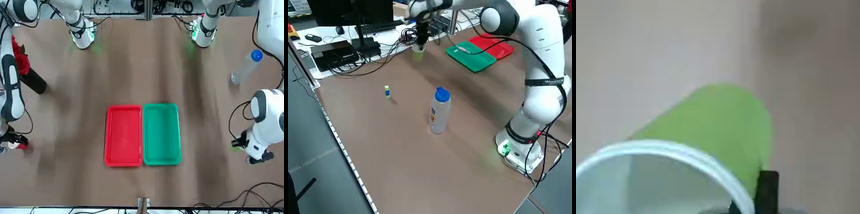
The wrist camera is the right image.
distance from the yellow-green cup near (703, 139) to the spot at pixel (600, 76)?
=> Approx. 237 millimeters
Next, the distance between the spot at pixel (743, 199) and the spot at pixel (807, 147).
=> Approx. 220 millimeters
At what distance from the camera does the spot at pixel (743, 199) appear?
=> Approx. 126 millimeters
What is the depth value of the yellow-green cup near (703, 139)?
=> Approx. 134 millimeters
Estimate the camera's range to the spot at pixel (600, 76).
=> Approx. 349 millimeters
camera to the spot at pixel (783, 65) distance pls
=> Approx. 319 millimeters
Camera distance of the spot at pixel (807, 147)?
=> Approx. 335 millimeters
